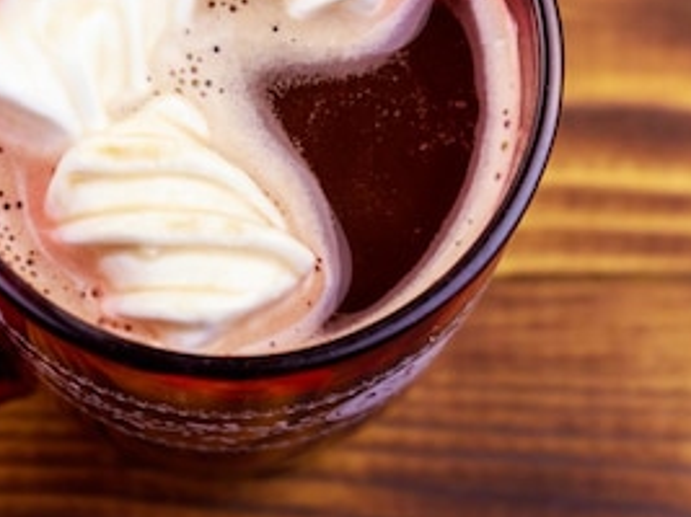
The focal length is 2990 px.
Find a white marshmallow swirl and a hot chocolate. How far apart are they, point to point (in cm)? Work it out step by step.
White marshmallow swirl: at (174, 226), depth ≈ 37.0 cm
Hot chocolate: at (229, 76), depth ≈ 39.0 cm
Offset in the image plane ≈ 2.0 cm
Depth offset = 39.0 − 37.0 = 2.0 cm
Straight-line distance = √(offset in the image plane² + depth offset²) = √(2.0² + 2.0²) = 2.8 cm
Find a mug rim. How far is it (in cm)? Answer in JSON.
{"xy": [153, 352], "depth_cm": 36.0}
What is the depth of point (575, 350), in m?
0.451
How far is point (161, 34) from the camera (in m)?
0.386
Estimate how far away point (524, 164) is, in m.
0.372
